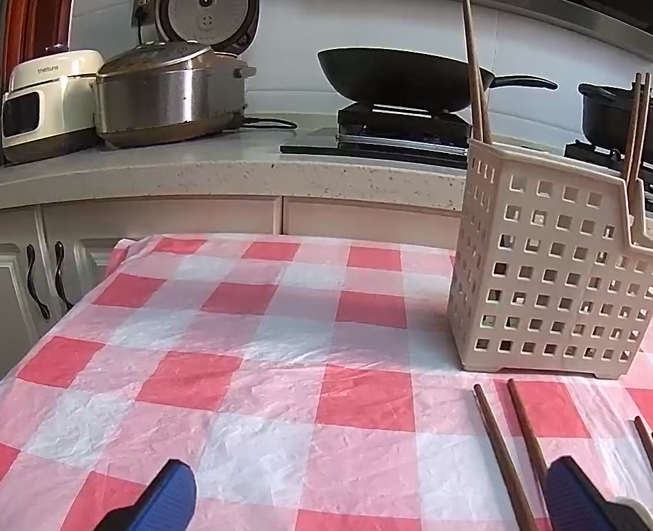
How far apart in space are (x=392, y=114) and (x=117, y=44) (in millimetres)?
870

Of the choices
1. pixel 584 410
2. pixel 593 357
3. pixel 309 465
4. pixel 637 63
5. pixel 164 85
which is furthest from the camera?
pixel 637 63

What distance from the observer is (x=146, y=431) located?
0.212 meters

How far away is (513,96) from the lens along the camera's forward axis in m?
0.941

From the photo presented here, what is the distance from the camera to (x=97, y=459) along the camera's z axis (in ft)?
0.620

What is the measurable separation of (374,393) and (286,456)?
2.87 inches

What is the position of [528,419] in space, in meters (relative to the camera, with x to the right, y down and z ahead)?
(0.120, 0.089, 0.222)

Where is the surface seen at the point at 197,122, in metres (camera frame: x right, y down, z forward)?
(-0.234, -0.266, 0.724)

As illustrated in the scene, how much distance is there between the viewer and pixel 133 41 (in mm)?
986

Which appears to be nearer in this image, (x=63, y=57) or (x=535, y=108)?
(x=63, y=57)

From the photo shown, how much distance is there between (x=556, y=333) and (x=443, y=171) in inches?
10.52

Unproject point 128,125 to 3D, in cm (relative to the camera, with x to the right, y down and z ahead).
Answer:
(-35.0, -25.9, 67.2)

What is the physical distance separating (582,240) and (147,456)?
280 millimetres

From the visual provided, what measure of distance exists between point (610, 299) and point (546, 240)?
68 mm

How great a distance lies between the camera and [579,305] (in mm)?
245

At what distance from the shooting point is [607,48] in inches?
33.18

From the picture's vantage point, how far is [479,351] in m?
0.266

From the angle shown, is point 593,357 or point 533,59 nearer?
point 593,357

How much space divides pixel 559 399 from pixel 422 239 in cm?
28.3

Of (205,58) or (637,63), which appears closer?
(205,58)

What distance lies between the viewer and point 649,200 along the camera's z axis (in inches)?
24.16

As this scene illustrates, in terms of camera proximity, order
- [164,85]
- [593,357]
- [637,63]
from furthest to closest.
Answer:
1. [637,63]
2. [164,85]
3. [593,357]

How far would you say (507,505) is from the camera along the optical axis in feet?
0.553
